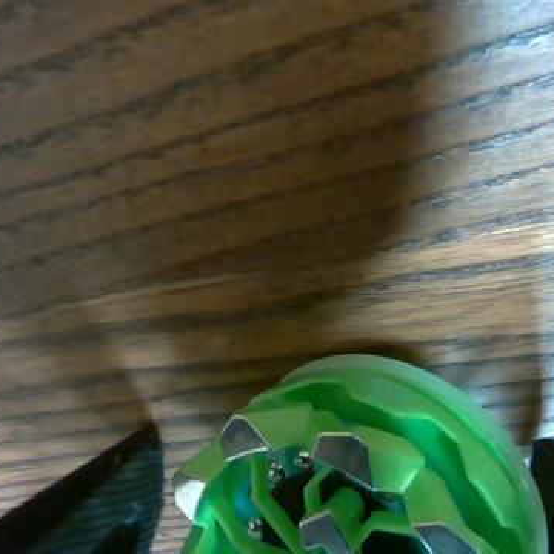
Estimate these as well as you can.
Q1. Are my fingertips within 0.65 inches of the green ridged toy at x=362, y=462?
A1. No

